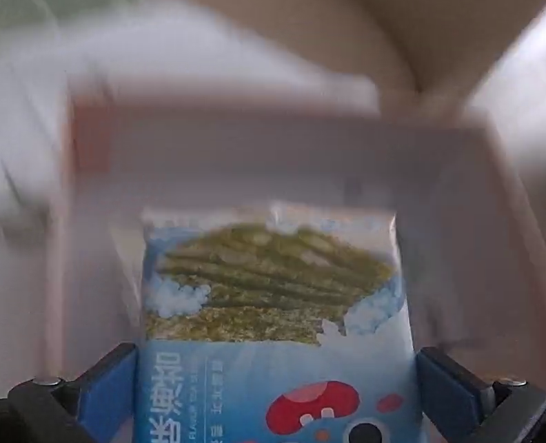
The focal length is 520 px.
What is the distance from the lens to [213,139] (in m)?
0.216

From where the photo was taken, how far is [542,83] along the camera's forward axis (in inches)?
70.10

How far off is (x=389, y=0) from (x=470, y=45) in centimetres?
20.3

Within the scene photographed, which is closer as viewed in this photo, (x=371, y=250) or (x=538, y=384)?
(x=371, y=250)

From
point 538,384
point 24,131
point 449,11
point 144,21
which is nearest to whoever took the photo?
point 538,384

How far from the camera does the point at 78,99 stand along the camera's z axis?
0.591 ft

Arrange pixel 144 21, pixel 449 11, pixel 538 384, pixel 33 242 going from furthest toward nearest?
pixel 449 11
pixel 144 21
pixel 33 242
pixel 538 384

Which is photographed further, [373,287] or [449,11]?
[449,11]

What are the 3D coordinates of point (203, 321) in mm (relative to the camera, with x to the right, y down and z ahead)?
(-18, 26, 135)

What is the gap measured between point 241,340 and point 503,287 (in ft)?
0.482

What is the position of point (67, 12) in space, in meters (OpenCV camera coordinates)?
(-0.130, -0.134, 0.291)

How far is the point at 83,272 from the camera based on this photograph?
0.210 metres

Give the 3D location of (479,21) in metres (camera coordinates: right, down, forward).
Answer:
(0.321, -0.314, 0.717)

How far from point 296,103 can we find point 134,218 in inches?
3.47

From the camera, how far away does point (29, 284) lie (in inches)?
8.16

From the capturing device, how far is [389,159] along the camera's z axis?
24.8 centimetres

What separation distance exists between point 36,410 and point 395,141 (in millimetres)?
199

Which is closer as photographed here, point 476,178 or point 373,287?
point 373,287

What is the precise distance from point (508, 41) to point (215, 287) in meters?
0.710

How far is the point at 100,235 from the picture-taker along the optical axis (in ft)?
0.722

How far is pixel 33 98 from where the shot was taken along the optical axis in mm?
253

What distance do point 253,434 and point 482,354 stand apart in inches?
5.85

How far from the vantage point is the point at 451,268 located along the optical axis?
0.255 meters
